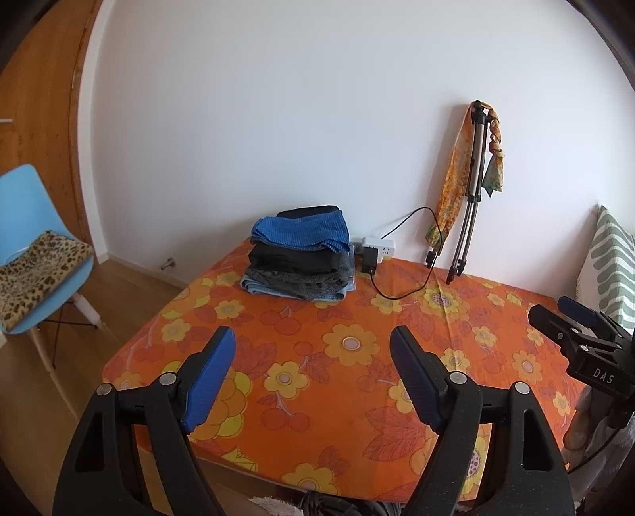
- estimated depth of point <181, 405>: 6 centimetres
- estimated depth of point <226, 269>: 63 centimetres
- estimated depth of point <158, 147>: 78 centimetres
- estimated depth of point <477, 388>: 6 centimetres
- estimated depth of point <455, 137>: 51 centimetres
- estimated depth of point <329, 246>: 49 centimetres
